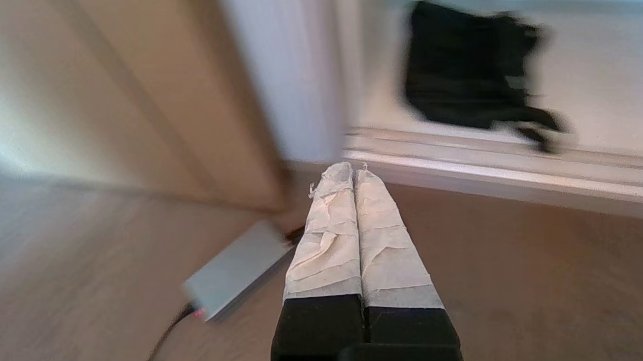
Input: How far is the black bag from me, looking through this camera? If something is missing from the image, reply "not visible".
Output: 785 millimeters
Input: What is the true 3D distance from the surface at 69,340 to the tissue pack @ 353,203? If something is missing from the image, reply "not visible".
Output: not visible
Input: I need the actual distance from the surface at 137,55 to the surface at 314,121, not the on-screen one.
Output: 332 millimeters
